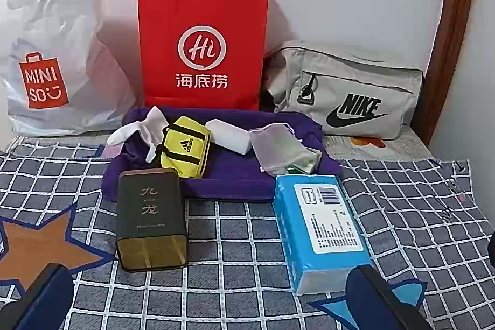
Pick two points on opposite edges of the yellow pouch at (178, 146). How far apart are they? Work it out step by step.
Actual size: about 7.4 cm
Opposite edges: (161, 143), (208, 152)
Apparent size = sqrt((208 - 161)^2 + (152 - 143)^2) = 48 px
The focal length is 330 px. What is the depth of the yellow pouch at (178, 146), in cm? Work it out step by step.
Distance from the camera = focal length * actual size / apparent size = 330 * 7.4 / 48 = 50.9 cm
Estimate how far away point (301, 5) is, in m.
0.627
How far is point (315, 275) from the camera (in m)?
0.336
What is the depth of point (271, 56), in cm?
64.9
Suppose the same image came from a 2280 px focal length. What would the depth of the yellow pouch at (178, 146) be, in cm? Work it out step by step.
Distance from the camera = focal length * actual size / apparent size = 2280 * 7.4 / 48 = 351.5 cm
